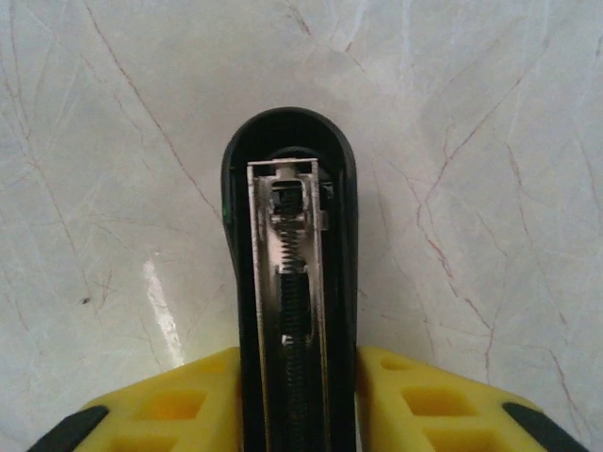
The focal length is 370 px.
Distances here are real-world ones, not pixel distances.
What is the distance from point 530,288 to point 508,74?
55mm

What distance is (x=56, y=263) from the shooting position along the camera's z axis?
106mm

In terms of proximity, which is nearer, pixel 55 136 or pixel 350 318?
pixel 350 318

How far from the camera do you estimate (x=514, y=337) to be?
93mm

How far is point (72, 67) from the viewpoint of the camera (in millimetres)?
106

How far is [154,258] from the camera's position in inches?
4.05

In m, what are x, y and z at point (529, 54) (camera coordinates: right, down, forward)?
(0.059, -0.044, 0.094)

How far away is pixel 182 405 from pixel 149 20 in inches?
3.97

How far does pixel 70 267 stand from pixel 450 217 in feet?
0.35

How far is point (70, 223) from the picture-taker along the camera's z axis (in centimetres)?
10.6

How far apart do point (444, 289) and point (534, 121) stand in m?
0.05

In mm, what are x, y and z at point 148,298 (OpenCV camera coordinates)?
(-42, 20, 103)

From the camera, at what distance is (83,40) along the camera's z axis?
4.18 inches

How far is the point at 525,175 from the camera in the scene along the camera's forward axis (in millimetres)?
93

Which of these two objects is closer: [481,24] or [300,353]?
[300,353]

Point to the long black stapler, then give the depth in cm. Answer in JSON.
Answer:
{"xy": [290, 235], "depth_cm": 7.4}

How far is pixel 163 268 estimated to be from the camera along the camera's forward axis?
10.3cm
